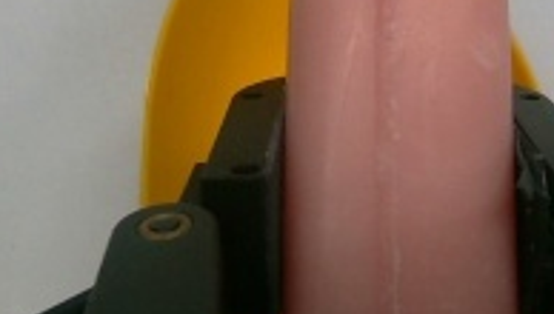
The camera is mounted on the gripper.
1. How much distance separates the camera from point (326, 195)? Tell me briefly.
Along the camera's viewing axis, point (326, 195) is 69 millimetres out.
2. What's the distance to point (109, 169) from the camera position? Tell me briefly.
Point (109, 169) lies at roughly 167 millimetres from the camera.
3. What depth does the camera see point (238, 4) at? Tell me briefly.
In this image, the depth of point (238, 4) is roughly 121 millimetres.
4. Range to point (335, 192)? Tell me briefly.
The z-distance from the camera to point (335, 192) is 68 millimetres.
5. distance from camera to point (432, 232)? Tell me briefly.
Measured from the camera, point (432, 232) is 65 millimetres away.
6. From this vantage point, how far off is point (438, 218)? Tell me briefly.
Relative to the camera, point (438, 218) sits at a depth of 65 millimetres.
